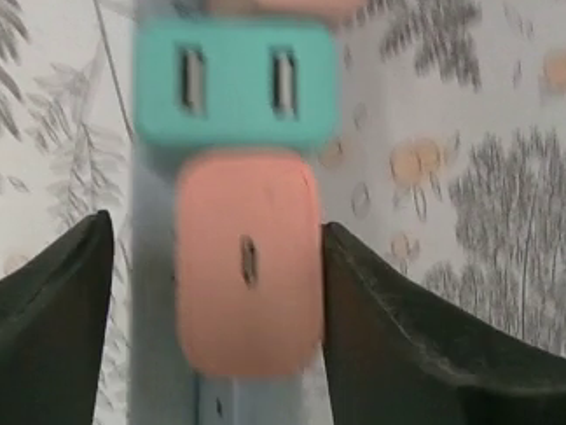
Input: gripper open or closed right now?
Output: open
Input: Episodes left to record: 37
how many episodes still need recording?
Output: 37 episodes
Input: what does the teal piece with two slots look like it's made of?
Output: looks like plastic
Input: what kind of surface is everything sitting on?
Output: pale surface with a leafy plant print
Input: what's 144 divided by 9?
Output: 16
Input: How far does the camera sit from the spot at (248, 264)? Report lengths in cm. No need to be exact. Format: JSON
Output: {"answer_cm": 13}
